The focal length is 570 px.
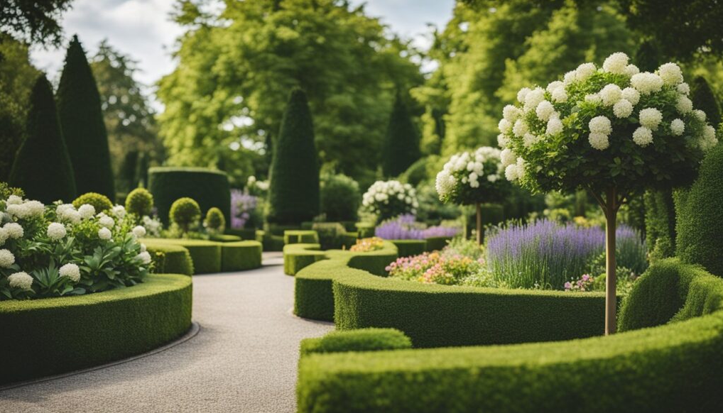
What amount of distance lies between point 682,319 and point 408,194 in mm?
15421

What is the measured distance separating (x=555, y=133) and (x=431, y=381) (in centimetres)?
275

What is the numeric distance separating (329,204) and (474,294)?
18.7 metres

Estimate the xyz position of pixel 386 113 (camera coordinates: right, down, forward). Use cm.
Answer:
(136, -513, 3136)

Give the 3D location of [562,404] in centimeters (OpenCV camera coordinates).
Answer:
(93, 92, 263)

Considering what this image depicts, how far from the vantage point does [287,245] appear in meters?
14.8

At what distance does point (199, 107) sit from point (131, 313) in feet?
78.5

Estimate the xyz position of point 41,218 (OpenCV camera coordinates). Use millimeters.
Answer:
(-3915, 143, 6938)

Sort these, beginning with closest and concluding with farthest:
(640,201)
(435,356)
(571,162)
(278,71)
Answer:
(435,356), (571,162), (640,201), (278,71)

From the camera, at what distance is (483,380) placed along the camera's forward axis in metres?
2.56

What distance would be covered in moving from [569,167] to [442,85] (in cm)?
3109

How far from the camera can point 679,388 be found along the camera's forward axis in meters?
2.93

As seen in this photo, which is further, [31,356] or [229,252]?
[229,252]

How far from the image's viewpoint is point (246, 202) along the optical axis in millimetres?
24600

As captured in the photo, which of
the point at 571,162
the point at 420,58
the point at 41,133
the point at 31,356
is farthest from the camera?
the point at 420,58

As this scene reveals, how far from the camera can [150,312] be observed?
6.42 meters

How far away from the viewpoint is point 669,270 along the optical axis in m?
4.75

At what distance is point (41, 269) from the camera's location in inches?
253

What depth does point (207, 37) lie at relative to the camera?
1233 inches

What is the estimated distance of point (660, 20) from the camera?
1368 centimetres

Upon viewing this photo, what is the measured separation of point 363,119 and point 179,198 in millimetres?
12711

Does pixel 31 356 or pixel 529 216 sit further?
pixel 529 216
